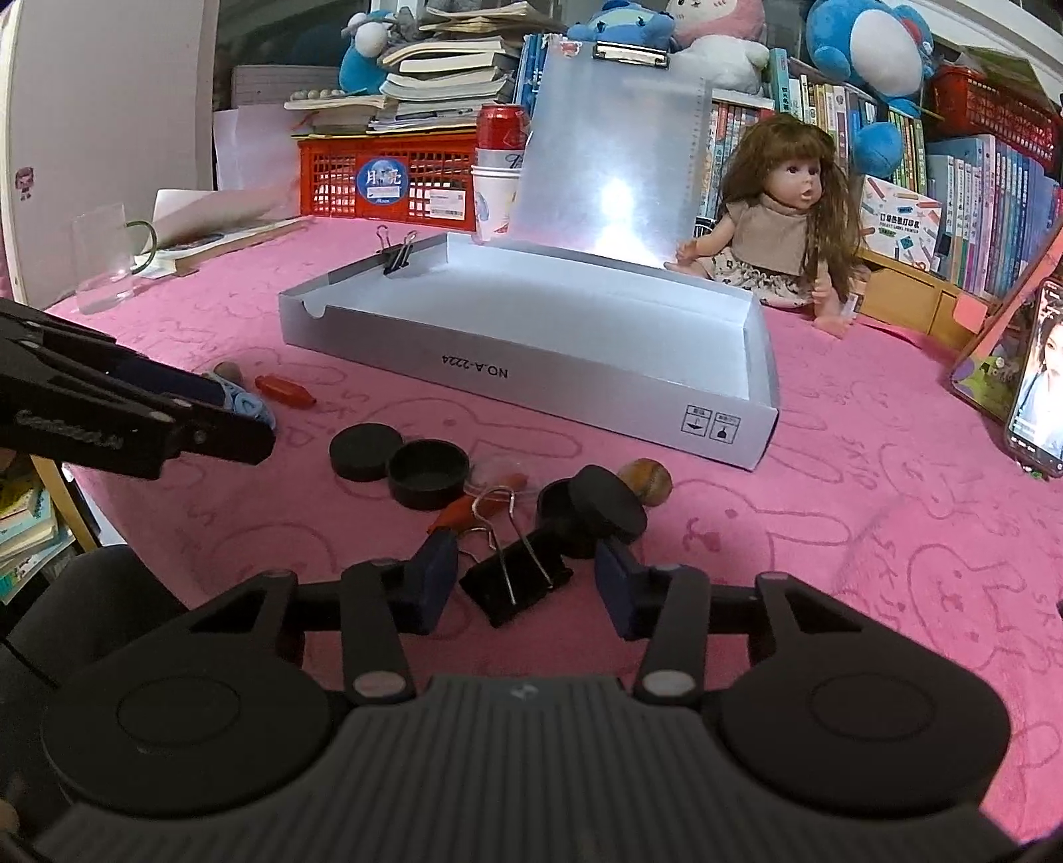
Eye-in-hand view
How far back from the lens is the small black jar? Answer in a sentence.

The distance from the camera to the small black jar is 17.3 centimeters.

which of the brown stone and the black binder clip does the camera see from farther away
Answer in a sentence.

Of the brown stone and the black binder clip, the more distant from the viewpoint is the brown stone.

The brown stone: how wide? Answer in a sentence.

The brown stone is approximately 2.1 centimeters in width.

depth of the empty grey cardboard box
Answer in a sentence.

Relative to the camera, the empty grey cardboard box sits at a depth of 25.2 centimeters.

